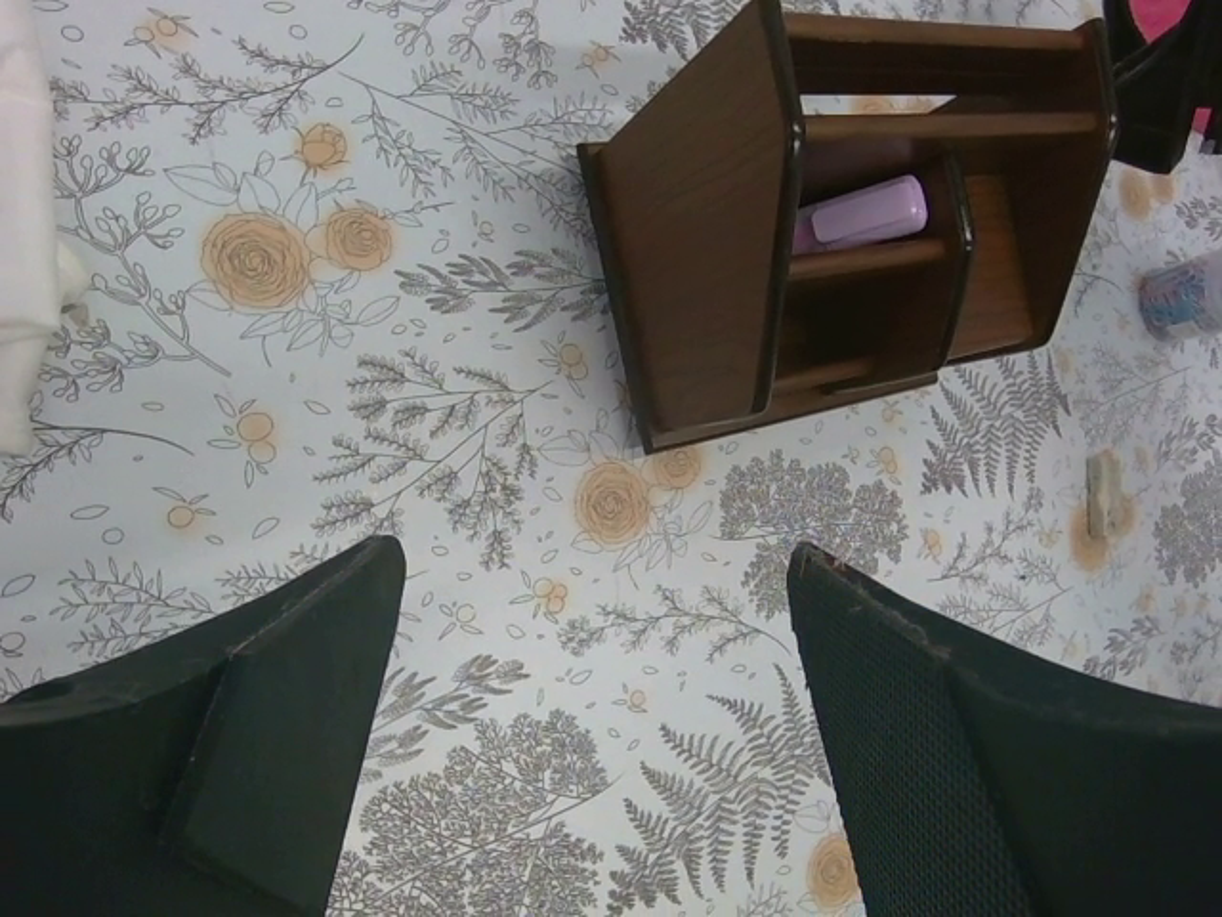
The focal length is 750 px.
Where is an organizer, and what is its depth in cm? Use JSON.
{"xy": [745, 335], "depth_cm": 27.5}
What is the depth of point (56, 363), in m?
0.262
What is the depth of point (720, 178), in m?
0.268
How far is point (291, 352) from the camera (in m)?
0.296
